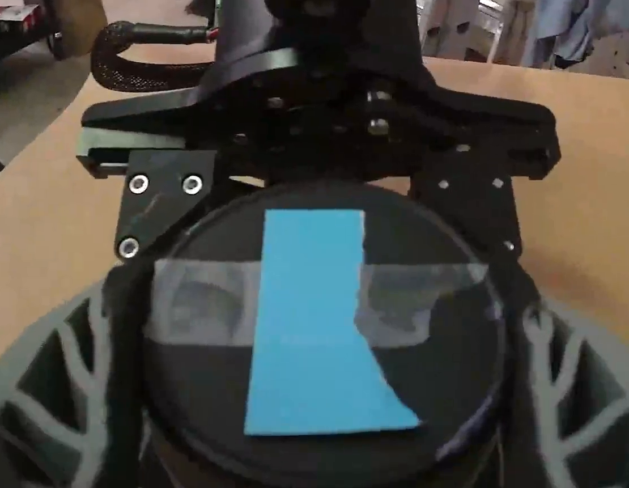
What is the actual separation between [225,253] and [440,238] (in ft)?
0.143

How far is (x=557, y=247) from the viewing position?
9.00 inches

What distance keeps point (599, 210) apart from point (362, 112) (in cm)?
14.8

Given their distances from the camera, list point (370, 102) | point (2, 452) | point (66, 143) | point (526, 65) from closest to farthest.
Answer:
point (2, 452), point (370, 102), point (66, 143), point (526, 65)

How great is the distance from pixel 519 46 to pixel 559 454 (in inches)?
58.00

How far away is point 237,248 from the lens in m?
0.111

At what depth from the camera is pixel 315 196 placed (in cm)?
11.6

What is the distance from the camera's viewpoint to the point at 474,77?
0.328m

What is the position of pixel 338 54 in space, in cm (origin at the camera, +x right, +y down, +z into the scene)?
(0.6, -5.1, 14.5)

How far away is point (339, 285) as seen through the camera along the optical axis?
0.106 m

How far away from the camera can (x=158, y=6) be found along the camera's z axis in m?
2.425

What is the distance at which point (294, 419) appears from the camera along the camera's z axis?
90 mm

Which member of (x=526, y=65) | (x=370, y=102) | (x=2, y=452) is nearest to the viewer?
(x=2, y=452)

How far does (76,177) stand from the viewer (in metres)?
0.256

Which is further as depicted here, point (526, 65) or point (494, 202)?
point (526, 65)

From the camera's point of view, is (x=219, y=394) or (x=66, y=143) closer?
(x=219, y=394)

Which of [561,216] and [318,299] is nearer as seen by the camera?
[318,299]

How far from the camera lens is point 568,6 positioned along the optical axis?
3.200 ft

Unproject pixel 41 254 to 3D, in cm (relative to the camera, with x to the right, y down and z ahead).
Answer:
(-11.3, 0.6, 22.4)

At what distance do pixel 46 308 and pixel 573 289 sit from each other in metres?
0.201

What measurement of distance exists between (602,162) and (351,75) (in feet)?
0.596

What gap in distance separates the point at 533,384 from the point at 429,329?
0.066ft

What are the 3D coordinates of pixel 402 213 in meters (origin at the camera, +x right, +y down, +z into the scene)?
(0.018, -0.006, 0.116)
